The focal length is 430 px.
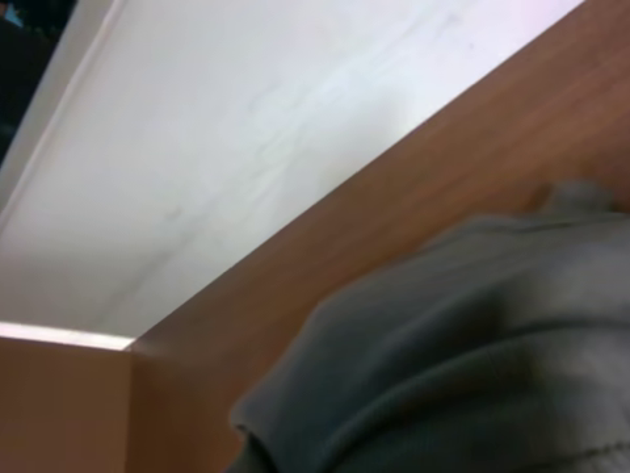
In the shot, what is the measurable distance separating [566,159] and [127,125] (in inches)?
18.99

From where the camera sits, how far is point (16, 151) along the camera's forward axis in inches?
20.82

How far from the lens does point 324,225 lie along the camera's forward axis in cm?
65.7

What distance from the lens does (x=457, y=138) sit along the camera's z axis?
0.526 meters

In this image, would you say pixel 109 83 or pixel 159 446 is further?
pixel 159 446

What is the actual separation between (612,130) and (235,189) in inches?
18.19

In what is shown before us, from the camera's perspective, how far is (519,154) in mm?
463

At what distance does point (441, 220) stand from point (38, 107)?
487 mm

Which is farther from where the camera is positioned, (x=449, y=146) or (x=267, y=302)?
(x=267, y=302)

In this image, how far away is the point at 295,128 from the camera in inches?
21.55

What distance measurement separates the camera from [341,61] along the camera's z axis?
1.558ft

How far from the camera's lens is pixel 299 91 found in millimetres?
500

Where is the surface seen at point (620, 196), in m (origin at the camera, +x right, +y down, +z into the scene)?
(0.273, -0.036, 0.380)

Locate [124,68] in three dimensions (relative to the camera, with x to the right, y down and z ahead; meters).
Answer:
(-0.200, -0.175, 0.440)

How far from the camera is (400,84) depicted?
51.7 centimetres

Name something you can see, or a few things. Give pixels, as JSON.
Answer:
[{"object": "grey cloth", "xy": [525, 343]}]

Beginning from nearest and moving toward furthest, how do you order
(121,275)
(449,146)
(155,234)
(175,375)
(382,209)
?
1. (449,146)
2. (382,209)
3. (155,234)
4. (121,275)
5. (175,375)

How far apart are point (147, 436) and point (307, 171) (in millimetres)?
652
